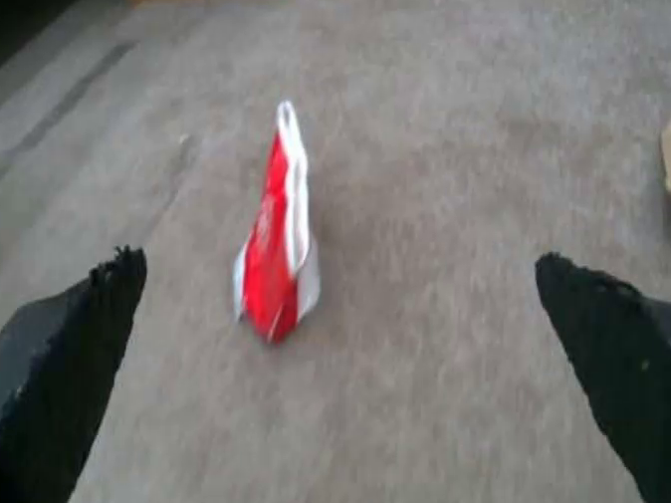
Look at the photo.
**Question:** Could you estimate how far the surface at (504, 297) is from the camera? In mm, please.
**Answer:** 369 mm.

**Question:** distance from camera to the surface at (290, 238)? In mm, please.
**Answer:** 343 mm.

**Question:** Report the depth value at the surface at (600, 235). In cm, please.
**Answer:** 38.4 cm.

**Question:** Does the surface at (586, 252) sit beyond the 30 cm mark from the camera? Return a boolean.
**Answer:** True

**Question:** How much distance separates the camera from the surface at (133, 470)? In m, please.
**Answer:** 0.345 m.

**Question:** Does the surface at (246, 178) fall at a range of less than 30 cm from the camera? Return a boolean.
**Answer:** False

